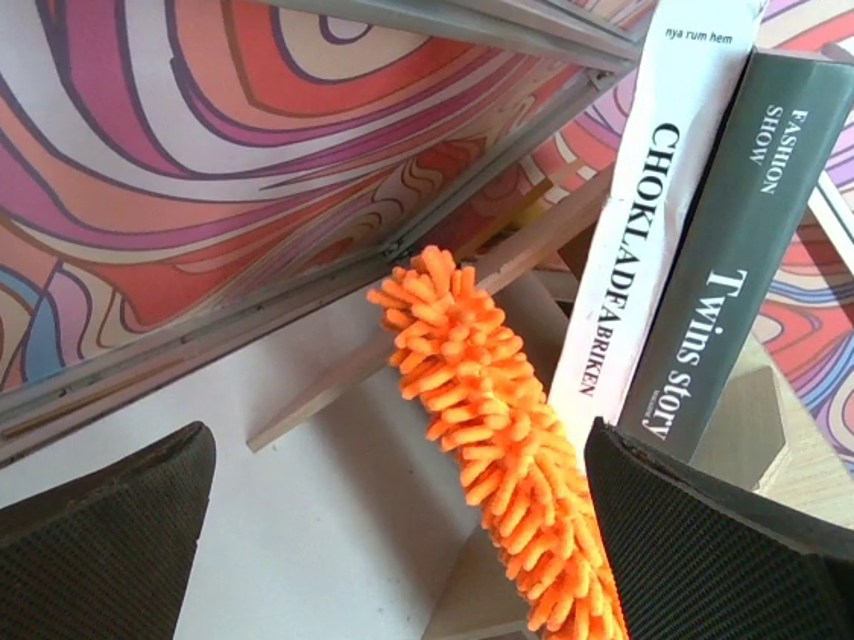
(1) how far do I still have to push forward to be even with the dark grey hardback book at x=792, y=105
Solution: Along the tool axis, the dark grey hardback book at x=792, y=105 sits beyond the tool tip by 5 inches.
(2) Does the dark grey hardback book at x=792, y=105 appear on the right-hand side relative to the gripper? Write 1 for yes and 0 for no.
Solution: 1
